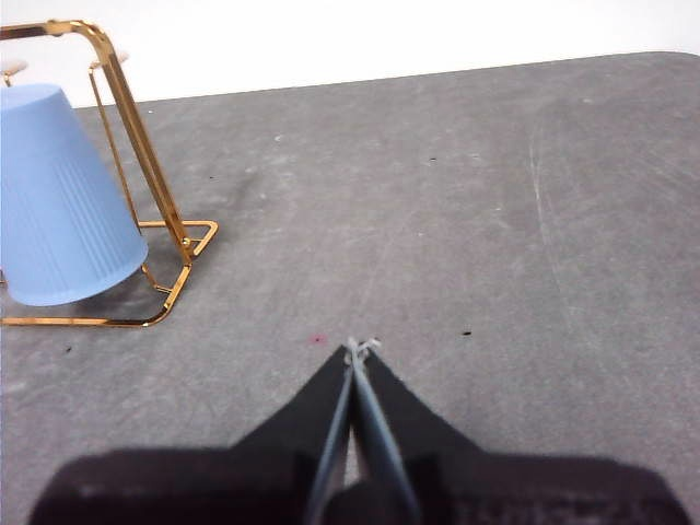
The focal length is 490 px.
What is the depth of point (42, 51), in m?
0.70
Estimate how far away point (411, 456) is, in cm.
7.5
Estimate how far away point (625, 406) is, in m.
0.24
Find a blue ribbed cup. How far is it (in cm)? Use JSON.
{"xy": [71, 241], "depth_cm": 27.3}
